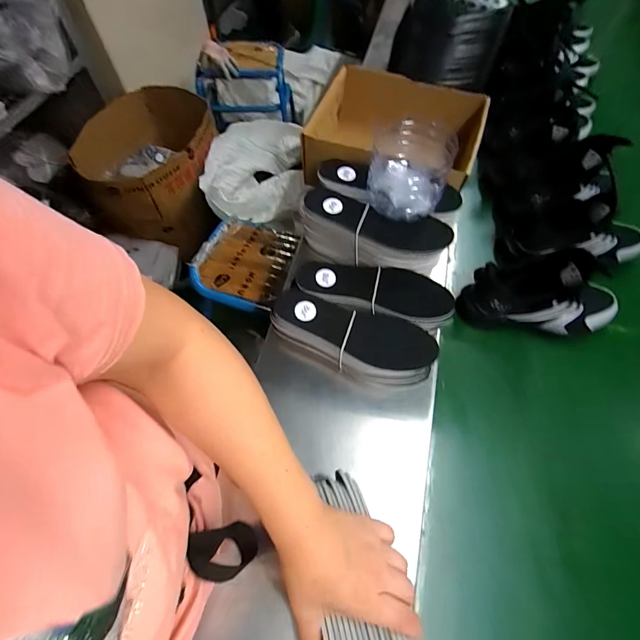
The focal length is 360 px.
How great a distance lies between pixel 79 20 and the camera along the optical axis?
1.063 metres

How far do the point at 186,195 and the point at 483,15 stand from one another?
93.0 cm

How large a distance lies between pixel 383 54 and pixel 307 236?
69.4 cm

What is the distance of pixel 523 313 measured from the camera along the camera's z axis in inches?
19.93

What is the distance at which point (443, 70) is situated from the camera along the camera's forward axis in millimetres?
644

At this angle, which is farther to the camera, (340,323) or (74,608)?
(340,323)

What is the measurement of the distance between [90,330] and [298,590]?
23.7 cm

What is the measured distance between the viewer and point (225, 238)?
790 mm

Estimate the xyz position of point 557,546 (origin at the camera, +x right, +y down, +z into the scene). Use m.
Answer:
(0.285, 0.271, 0.430)

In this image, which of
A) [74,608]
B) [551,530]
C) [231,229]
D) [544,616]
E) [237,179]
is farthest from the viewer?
[237,179]

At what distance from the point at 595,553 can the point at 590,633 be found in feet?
0.266

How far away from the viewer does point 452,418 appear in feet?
1.746

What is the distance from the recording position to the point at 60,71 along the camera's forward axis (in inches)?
40.94

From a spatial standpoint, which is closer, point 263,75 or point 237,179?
point 237,179

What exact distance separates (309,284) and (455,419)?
294 millimetres

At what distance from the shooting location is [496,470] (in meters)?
0.492

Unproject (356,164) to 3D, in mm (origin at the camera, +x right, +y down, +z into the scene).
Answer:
(56, -238, 548)

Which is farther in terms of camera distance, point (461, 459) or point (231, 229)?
point (231, 229)

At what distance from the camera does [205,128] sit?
122.2cm

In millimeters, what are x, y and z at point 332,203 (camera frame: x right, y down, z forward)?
(18, -168, 517)

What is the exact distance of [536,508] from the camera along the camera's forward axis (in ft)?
1.505

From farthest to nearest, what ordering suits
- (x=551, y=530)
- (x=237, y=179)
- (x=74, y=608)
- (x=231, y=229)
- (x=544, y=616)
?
1. (x=237, y=179)
2. (x=231, y=229)
3. (x=551, y=530)
4. (x=544, y=616)
5. (x=74, y=608)

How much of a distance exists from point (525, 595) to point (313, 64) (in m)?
2.067
